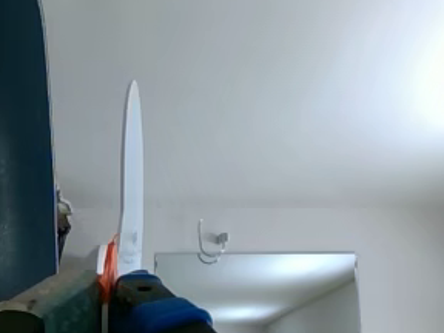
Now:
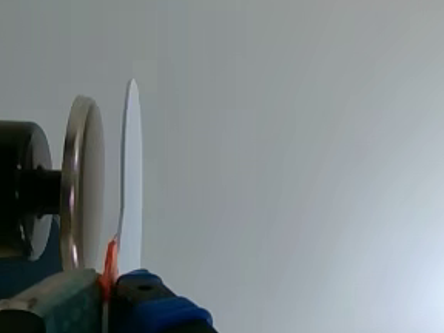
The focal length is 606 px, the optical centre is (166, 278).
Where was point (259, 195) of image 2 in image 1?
out of view
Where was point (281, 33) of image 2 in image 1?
out of view
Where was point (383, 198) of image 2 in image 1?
out of view
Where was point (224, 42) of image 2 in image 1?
out of view
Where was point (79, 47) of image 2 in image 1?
out of view
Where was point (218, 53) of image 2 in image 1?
out of view
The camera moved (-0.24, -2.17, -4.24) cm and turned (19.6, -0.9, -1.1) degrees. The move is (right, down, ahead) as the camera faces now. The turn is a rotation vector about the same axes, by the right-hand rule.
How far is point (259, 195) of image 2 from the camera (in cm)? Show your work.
Match in image 1: out of view, so can't triangulate
Depth by eye ~ 140.7 cm
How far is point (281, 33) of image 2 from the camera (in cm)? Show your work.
Match in image 1: out of view, so can't triangulate
Depth by eye ~ 102.8 cm
